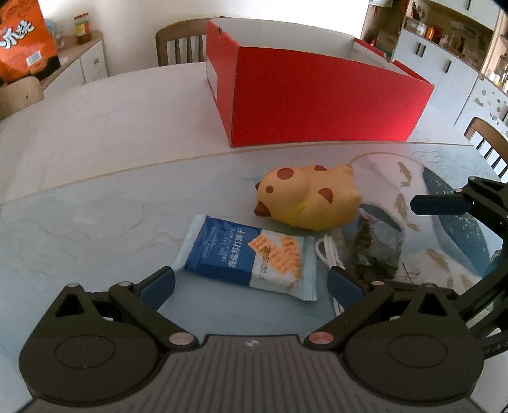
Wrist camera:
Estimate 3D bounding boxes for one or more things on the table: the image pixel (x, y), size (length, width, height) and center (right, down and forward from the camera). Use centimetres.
blue cracker packet: [223, 250], [9.6, 4.5, 1.6], [-0.3, 3.4, 16.0] cm

